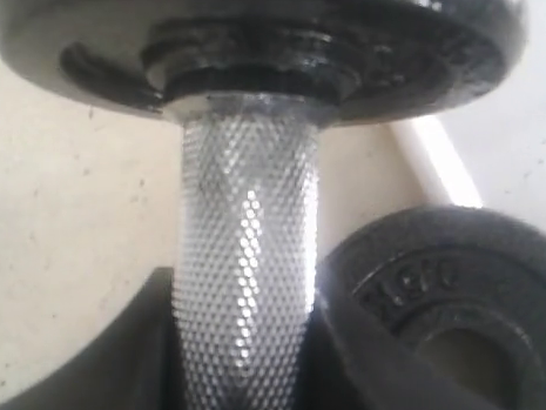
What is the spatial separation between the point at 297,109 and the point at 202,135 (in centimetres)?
1.6

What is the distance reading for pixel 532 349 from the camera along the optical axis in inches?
6.63

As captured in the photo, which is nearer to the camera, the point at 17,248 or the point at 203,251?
the point at 203,251

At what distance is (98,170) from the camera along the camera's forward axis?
17.5 centimetres

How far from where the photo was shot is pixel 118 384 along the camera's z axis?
75mm

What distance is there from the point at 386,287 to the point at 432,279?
0.013 m

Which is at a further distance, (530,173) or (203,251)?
(530,173)

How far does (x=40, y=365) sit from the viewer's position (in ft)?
0.514

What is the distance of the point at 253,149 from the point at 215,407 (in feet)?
0.134

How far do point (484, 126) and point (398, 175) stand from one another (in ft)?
0.121

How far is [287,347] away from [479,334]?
0.089 metres

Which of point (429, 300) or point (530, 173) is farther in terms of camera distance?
point (530, 173)

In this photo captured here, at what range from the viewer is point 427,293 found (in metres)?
0.162

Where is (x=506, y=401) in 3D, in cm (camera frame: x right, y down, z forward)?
(6.2, 5.2, 16.1)

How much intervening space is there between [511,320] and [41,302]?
0.430ft

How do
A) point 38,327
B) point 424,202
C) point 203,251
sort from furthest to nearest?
point 424,202, point 38,327, point 203,251

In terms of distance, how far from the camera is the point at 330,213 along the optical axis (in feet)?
0.600

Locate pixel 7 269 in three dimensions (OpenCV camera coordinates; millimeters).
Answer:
(-75, 18, 163)

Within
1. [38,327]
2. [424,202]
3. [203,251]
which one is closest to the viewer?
[203,251]

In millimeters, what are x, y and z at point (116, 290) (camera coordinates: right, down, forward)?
(-45, 25, 166)

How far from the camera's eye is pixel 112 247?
6.66 inches

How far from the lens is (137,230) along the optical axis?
172mm

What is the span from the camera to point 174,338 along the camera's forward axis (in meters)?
0.096
